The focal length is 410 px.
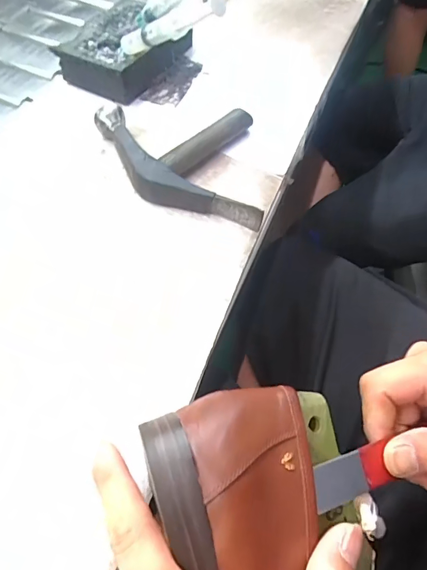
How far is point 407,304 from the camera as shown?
471mm

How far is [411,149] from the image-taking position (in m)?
0.704

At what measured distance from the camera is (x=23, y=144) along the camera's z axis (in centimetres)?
44.5

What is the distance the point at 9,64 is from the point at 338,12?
43.5cm

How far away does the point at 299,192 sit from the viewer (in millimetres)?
943

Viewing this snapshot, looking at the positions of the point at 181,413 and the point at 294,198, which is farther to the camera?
the point at 294,198

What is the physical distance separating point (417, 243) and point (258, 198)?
0.415m

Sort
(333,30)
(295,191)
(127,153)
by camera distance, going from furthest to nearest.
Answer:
(295,191)
(333,30)
(127,153)

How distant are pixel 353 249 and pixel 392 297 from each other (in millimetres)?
203

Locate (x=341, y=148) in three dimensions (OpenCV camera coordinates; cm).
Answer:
(26.7, -28.4, 84.9)

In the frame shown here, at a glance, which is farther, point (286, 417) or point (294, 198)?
point (294, 198)

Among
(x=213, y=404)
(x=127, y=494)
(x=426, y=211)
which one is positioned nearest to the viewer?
(x=127, y=494)

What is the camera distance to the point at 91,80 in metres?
0.389

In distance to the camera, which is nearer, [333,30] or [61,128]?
[61,128]

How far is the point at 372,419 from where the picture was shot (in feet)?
0.797

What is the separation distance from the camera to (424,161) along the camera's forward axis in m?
0.681

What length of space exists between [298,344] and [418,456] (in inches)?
10.56

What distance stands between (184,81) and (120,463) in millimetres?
374

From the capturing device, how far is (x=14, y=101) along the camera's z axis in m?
0.483

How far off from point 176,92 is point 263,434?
0.349 meters

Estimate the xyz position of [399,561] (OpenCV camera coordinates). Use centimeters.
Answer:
(13.1, 19.5, 28.8)

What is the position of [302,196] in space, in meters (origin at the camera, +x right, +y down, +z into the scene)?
(0.209, -0.207, 0.954)

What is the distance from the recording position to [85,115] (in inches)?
16.14
